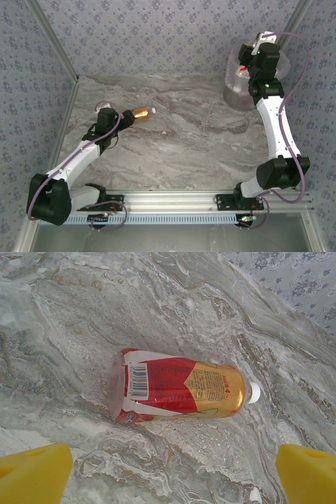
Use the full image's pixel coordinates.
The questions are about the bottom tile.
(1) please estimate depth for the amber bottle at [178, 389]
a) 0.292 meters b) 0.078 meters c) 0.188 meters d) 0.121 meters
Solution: c)
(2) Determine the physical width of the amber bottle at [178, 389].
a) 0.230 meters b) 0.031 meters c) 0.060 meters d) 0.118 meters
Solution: c)
